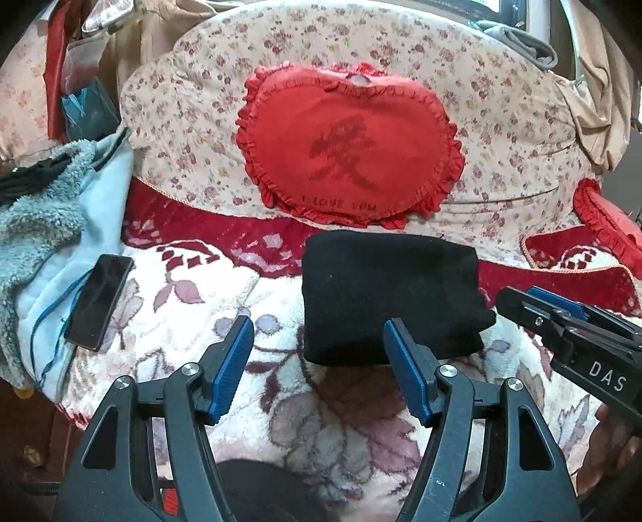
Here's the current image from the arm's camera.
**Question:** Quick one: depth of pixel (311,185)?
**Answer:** Measured from the camera, pixel (311,185) is 41.8 centimeters away.

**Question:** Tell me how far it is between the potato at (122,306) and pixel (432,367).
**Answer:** The camera can't see the potato from here.

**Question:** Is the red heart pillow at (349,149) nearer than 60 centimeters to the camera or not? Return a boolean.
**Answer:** true

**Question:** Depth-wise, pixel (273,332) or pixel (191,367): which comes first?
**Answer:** Comparing pixel (273,332) and pixel (191,367), the smaller distance from the camera belongs to pixel (191,367).

